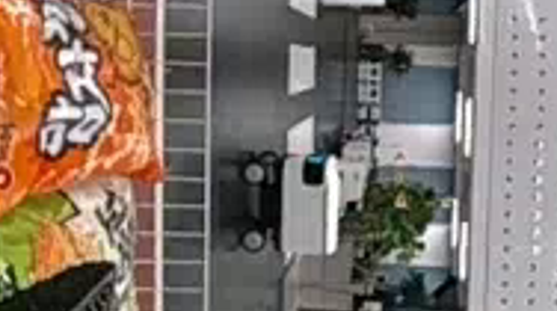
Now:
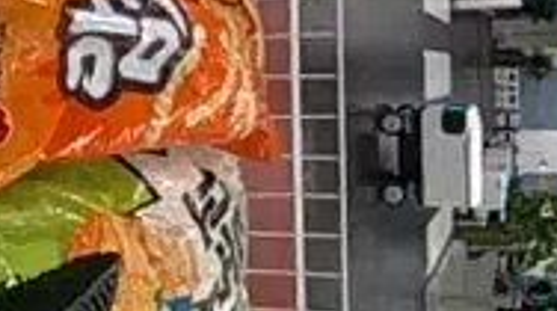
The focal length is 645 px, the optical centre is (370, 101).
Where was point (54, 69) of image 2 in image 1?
[33, 141]
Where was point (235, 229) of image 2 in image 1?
[129, 231]
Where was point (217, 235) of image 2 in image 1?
[118, 237]
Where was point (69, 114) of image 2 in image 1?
[40, 166]
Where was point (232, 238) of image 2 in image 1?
[128, 238]
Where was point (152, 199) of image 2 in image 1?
[75, 213]
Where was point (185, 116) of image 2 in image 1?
[104, 162]
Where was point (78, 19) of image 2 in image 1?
[50, 113]
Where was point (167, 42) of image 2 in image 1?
[98, 120]
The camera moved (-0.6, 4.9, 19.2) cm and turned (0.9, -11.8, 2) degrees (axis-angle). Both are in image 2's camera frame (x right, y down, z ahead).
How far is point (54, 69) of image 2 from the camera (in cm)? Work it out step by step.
Match in image 1: (33, 141)
Lens distortion: small
With the camera's turn undone = (33, 141) rotated by (-0.9, 11.8, -2) degrees = (189, 156)
Disparity in x = 189 - 54 = 135 px
Pixels from centre = 189 - 370 = -181 px
Depth = (focal length * move right - pixels from centre * move ahead) / disparity = (645 * (-0.6) - (-181) * 19.2) / 135 = (-387 - (-3475.2)) / 135 = 3088.2 / 135 = 22.9 cm
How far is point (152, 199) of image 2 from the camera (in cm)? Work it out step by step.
Match in image 1: (75, 213)
Lens distortion: small
With the camera's turn undone = (75, 213) rotated by (-0.9, 11.8, -2) degrees = (227, 223)
Disparity in x = 227 - 152 = 75 px
Pixels from centre = 227 - 370 = -143 px
Depth = (focal length * move right - pixels from centre * move ahead) / disparity = (645 * (-0.6) - (-143) * 19.2) / 75 = (-387 - (-2745.6)) / 75 = 2358.6 / 75 = 31.4 cm
